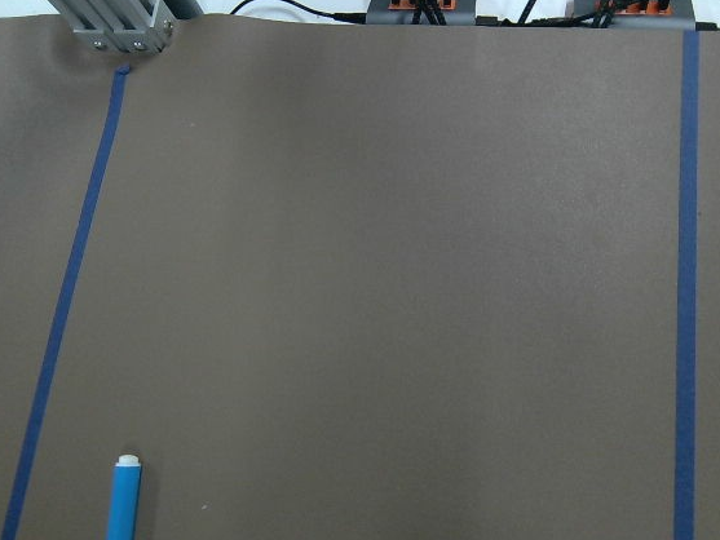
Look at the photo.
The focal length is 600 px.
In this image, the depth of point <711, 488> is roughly 325mm.
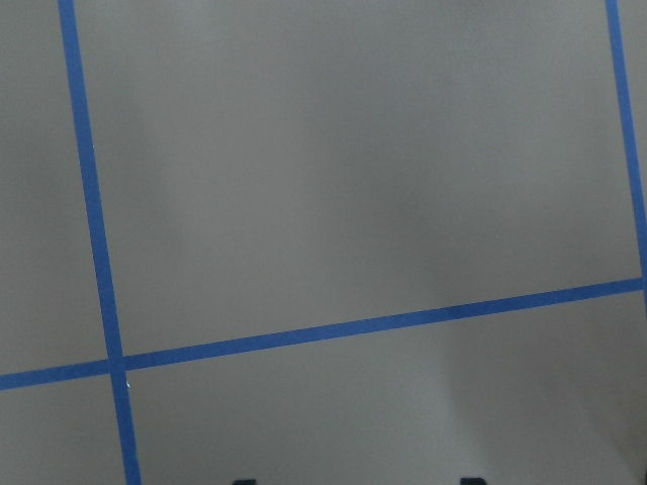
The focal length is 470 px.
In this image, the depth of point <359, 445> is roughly 342mm.
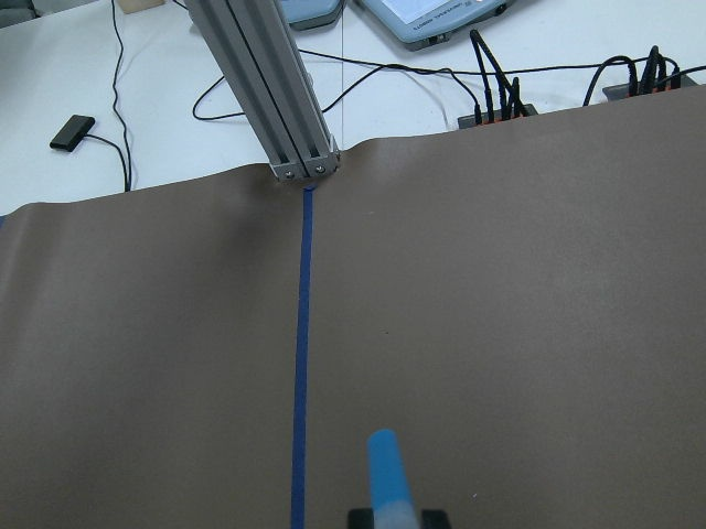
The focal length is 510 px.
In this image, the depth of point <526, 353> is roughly 387mm.
